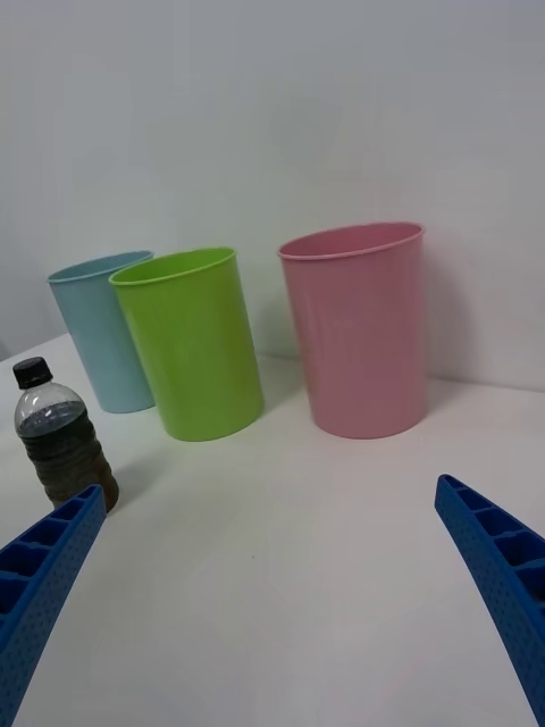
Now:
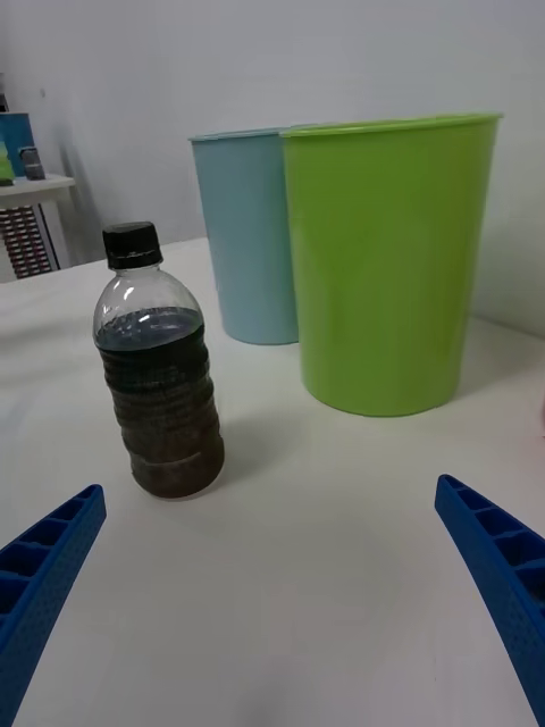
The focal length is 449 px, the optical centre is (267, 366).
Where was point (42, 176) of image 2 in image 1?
out of view
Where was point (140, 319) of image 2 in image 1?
[46, 414]
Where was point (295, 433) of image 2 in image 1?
[164, 463]
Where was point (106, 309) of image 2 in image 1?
[23, 413]
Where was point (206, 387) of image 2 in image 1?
[96, 446]
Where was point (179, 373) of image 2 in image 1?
[77, 440]
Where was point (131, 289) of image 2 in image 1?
[36, 398]
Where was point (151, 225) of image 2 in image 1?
[42, 359]
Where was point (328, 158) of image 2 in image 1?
[141, 294]
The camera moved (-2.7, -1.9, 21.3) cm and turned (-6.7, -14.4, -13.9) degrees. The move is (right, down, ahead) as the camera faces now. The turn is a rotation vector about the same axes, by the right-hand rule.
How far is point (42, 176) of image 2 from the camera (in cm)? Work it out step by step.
In image 1: out of view, so can't triangulate
Depth by eye ≈ 153.8 cm
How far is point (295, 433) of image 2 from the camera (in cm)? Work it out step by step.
In image 1: (164, 463)
Lens distortion: small
With the camera's turn undone = (164, 463) rotated by (6.7, 14.4, 13.9) degrees = (265, 394)
Parallax in y = 394 - 433 = -39 px
Pixels from centre = 394 - 366 = 28 px
Depth = (focal length * move down - pixels from centre * move ahead) / parallax = (449 * (-1.9) - 28 * 21.3) / (-39) = (-853.1 - 596.4) / (-39) = -1449.5 / (-39) = 37.2 cm
